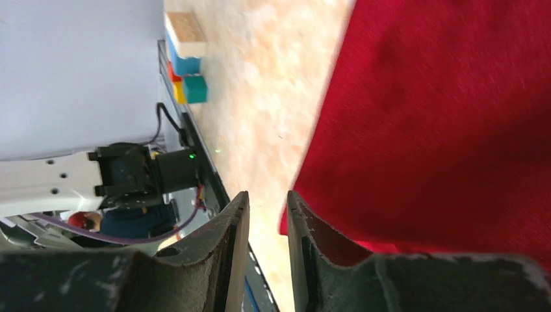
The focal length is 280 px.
The gap between the jaw tips and the red cloth at pixel (425, 173) is about 7.6 centimeters.
